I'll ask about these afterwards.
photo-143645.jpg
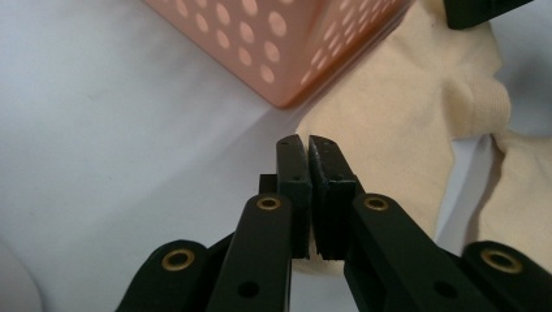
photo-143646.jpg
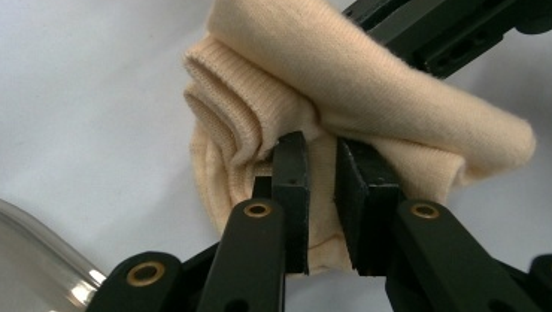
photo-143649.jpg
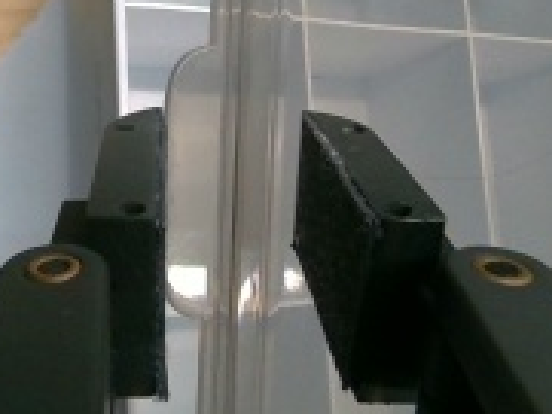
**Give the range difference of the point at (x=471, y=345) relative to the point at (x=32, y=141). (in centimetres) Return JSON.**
{"value_cm": -13.6}

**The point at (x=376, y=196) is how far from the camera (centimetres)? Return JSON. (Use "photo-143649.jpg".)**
{"value_cm": 8.4}

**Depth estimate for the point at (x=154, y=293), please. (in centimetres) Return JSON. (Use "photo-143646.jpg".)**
{"value_cm": 4.7}

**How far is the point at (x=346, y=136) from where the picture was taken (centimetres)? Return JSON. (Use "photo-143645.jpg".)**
{"value_cm": 12.5}

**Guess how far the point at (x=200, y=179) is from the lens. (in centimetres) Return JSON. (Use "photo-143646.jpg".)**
{"value_cm": 10.6}

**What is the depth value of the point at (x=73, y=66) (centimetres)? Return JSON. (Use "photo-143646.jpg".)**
{"value_cm": 12.0}

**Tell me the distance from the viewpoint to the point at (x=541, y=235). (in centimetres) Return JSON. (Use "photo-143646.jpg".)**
{"value_cm": 12.9}

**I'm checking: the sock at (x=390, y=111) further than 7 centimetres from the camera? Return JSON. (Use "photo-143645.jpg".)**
{"value": true}

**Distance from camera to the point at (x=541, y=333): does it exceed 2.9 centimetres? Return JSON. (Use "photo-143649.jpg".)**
{"value": true}

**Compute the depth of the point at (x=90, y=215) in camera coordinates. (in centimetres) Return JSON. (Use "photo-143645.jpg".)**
{"value_cm": 11.8}

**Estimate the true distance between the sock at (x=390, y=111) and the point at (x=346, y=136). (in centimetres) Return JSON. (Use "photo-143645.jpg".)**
{"value_cm": 4.2}

